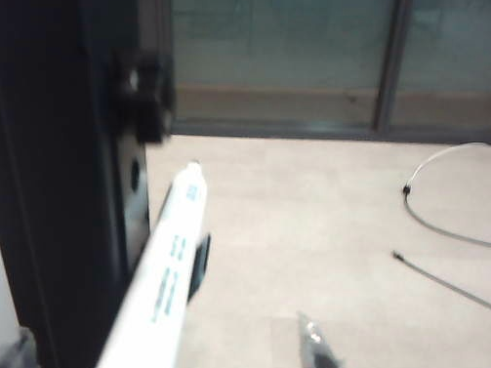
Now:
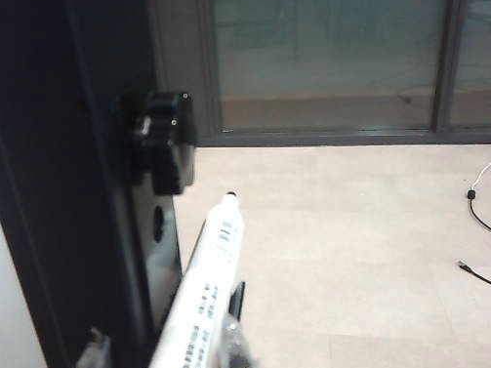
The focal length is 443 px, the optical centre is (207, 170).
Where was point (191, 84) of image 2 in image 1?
hidden
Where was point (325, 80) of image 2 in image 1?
[278, 75]
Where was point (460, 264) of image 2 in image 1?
[394, 253]
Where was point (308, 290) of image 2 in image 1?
[254, 276]
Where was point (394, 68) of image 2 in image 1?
[342, 68]
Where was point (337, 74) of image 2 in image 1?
[289, 70]
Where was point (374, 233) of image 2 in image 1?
[317, 223]
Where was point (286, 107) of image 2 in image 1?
[239, 100]
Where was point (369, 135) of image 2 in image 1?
[316, 130]
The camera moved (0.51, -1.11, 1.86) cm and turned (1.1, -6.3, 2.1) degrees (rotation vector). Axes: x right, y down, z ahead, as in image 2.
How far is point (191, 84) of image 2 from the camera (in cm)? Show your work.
In image 1: hidden, so can't triangulate
Depth by eye ≈ 215.6 cm
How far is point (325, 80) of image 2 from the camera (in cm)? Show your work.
In image 1: (278, 75)
Lens distortion: small
With the camera's turn undone = (278, 75) rotated by (-1.1, 6.3, -2.1) degrees = (325, 78)
Disparity in y = 78 - 80 = -2 px, too small to triangulate
Depth by eye ≈ 210.9 cm
